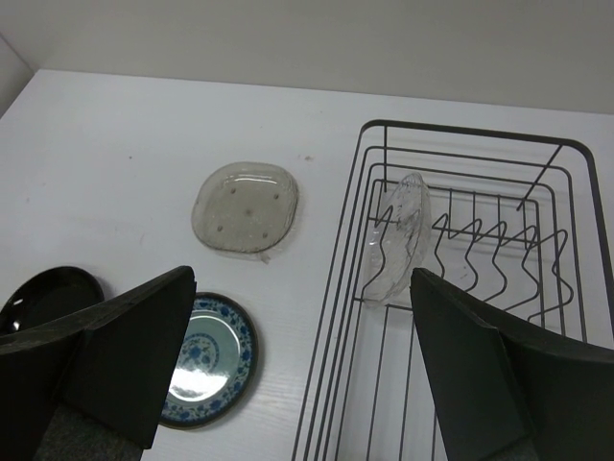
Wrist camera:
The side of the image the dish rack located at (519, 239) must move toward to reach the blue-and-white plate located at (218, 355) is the left.
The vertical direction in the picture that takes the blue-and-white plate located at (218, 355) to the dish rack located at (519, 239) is up.
